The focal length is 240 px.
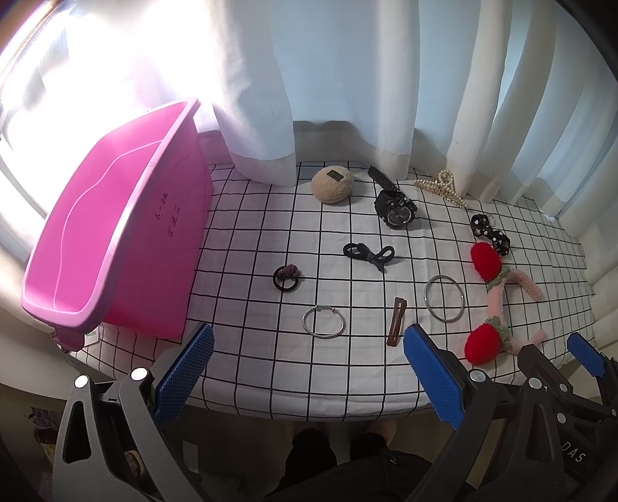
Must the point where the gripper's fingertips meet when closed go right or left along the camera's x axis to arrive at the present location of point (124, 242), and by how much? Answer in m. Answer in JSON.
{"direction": "left", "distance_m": 0.158}

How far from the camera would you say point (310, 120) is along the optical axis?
0.378m

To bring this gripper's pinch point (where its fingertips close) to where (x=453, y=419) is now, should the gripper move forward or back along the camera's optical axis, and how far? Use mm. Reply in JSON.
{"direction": "back", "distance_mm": 75}

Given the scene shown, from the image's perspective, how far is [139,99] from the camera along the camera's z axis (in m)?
0.258

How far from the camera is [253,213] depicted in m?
0.391

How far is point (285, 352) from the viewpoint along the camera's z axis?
0.941 feet

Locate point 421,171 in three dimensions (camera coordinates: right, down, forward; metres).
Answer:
(0.233, -0.183, 0.434)

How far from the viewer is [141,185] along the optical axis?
17.9 centimetres

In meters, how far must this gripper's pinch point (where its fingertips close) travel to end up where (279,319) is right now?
0.189

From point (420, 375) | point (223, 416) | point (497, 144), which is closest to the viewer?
point (420, 375)

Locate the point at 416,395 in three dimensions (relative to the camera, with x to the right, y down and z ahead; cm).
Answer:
(14.0, 17.8, 24.9)

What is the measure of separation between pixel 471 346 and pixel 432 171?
0.340 metres

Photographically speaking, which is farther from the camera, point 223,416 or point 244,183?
point 223,416

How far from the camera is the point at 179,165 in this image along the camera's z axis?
264 millimetres

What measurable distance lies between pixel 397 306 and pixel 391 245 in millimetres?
97

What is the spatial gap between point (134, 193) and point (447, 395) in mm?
266

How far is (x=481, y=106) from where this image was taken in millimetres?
214

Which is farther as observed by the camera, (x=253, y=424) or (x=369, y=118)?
(x=253, y=424)

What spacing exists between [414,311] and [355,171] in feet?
0.920

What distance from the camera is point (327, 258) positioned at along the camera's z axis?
34.8cm

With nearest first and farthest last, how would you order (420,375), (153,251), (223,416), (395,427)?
1. (420,375)
2. (153,251)
3. (395,427)
4. (223,416)

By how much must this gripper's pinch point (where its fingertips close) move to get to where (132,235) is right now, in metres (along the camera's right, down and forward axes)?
(-0.168, -0.056, 0.049)

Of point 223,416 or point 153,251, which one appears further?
point 223,416

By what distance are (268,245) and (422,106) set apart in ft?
1.193

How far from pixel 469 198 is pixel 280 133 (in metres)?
0.387

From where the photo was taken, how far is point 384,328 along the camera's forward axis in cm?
29.7

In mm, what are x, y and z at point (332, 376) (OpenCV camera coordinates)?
(28, 148, 270)
